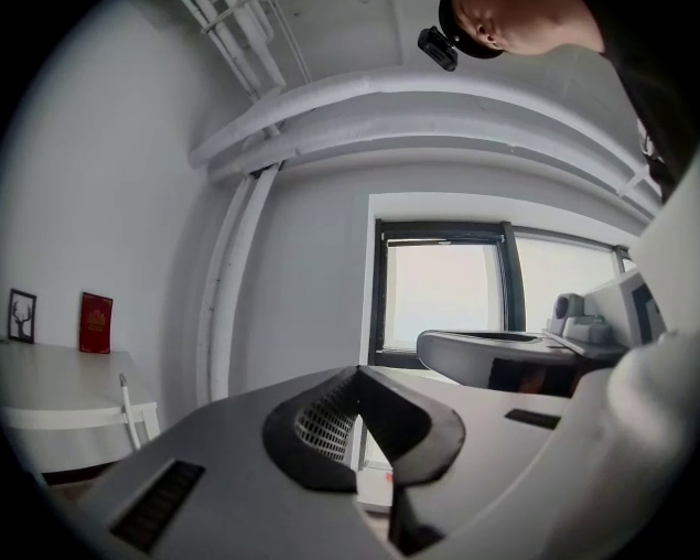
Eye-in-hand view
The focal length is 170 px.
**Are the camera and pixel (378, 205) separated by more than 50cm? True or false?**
True.

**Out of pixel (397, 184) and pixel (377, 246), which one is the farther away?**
Pixel (377, 246).

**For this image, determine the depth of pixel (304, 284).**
82.9cm.

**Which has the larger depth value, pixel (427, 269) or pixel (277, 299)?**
Pixel (427, 269).

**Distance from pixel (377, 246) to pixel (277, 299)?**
69.2cm.

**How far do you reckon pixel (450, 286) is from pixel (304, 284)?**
87.2cm.

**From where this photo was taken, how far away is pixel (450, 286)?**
95.4cm.

